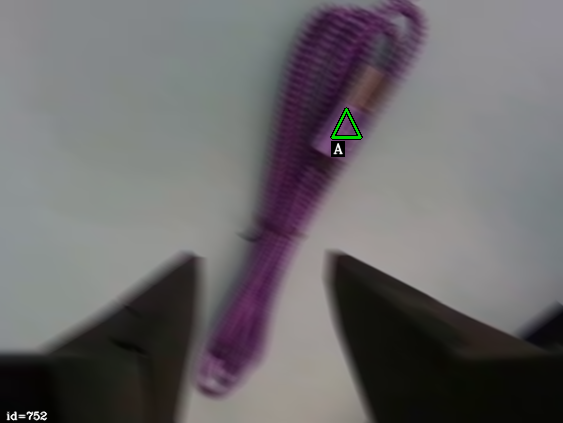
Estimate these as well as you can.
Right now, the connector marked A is 5.1 cm from the gripper tips.
